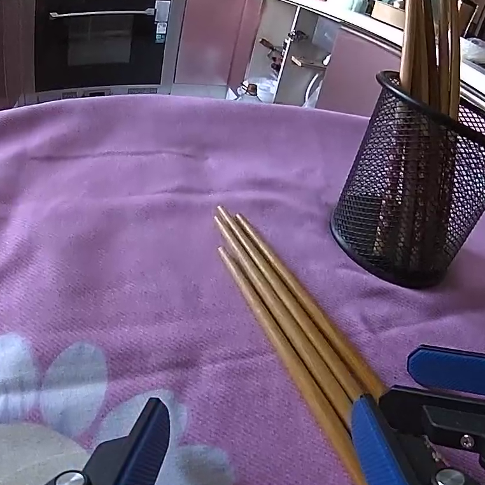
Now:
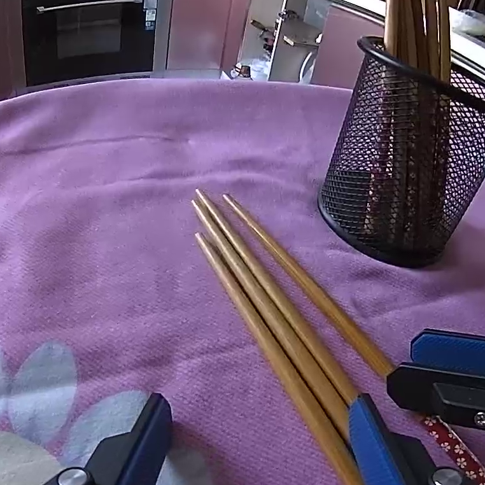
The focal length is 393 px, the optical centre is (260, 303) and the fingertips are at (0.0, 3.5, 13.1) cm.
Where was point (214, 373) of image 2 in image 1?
[236, 378]
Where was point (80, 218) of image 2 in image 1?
[107, 227]
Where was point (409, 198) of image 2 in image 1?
[416, 224]
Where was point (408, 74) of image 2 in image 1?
[421, 110]
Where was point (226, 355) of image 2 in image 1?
[247, 361]
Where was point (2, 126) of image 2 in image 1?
[27, 131]
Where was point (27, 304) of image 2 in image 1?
[58, 305]
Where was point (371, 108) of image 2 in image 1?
[386, 140]
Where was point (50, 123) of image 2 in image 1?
[75, 132]
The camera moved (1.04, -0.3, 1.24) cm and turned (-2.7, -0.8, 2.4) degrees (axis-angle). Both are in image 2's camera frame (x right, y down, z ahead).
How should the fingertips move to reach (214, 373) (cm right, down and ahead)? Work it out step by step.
Match in image 1: (236, 378)
Lens distortion: small
With the camera's turn undone = (236, 378) rotated by (2.7, 0.8, -2.4) degrees = (244, 360)
Parallax in x = 244 − 214 = 30 px
Pixels from centre = 244 − 260 = -16 px
Depth = (focal length × move right − pixels from centre × move ahead) / parallax = (393 × 1.04 − (-16) × 1.24) / 30 = (408.72 − (-19.84)) / 30 = 428.56 / 30 = 14.3 cm
Right of the camera = (x − centre x) × depth / focal length = (214 − 260) × 14.3 / 393 = -1.7 cm
Down from the camera = (y − centre y) × depth / focal length = (373 − 303) × 14.3 / 393 = 2.5 cm
Offset = (right, down, depth) − fingertips = (-1.7, 2.5, 14.3) − (0.0, 3.5, 13.1) = (-1.7, -1.0, 1.2) cm
Between the fingers? maybe
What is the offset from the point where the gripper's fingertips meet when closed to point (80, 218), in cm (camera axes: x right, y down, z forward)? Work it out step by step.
Match in image 1: (107, 227)
Lens distortion: too large to triangulate
Depth by eye ≈ 17.0 cm
Right of the camera ≈ -8.6 cm
Down from the camera ≈ -4.0 cm
Offset = (right, down, depth) − fingertips = (-8.6, -4.0, 17.0) − (0.0, 3.5, 13.1) = (-8.6, -7.5, 3.9) cm
Between the fingers? no
